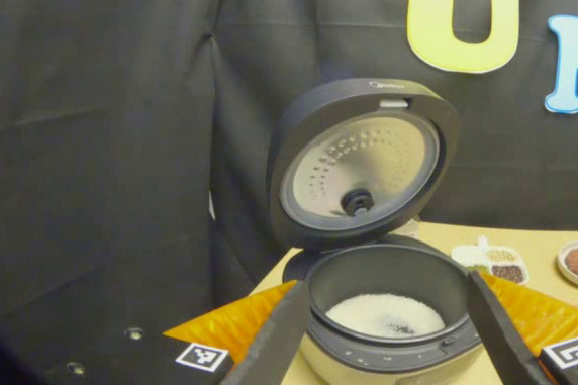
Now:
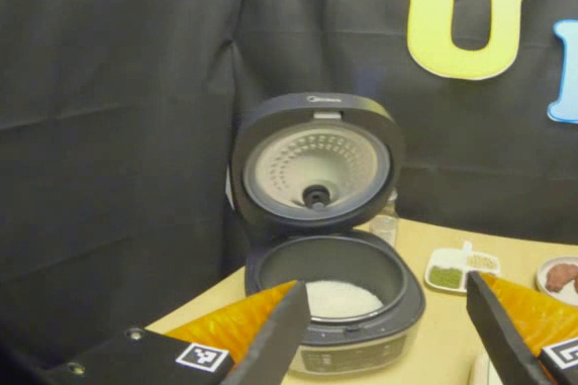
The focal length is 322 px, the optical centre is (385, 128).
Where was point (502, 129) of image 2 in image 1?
[503, 122]
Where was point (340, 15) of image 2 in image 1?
[332, 7]
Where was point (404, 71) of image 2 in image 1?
[404, 65]
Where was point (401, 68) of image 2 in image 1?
[400, 61]
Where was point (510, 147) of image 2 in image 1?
[511, 139]
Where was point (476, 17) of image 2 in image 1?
[475, 11]
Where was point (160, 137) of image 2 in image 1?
[136, 145]
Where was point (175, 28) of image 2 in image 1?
[152, 19]
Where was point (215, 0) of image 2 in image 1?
out of view
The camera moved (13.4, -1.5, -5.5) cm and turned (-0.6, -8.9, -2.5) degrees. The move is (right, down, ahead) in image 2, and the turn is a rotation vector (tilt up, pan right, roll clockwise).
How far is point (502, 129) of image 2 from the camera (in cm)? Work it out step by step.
In image 1: (503, 122)
Lens distortion: too large to triangulate
Estimated depth: about 84.6 cm
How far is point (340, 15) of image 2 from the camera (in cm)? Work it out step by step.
In image 1: (332, 7)
Lens distortion: too large to triangulate
Estimated depth: about 89.6 cm
